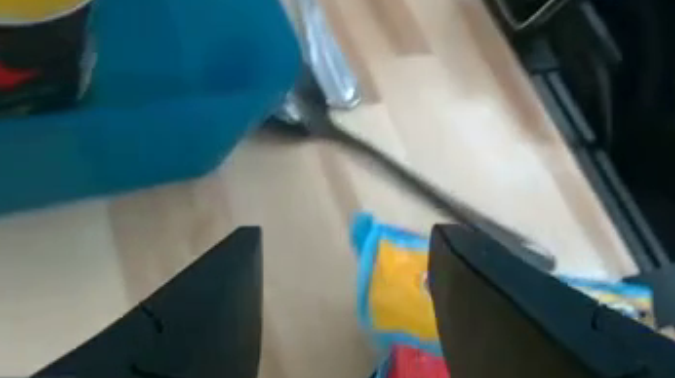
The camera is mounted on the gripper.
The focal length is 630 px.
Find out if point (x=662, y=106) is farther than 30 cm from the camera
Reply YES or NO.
YES.
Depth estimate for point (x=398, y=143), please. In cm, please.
29.2
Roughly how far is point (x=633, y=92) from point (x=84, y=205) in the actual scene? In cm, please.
59.5
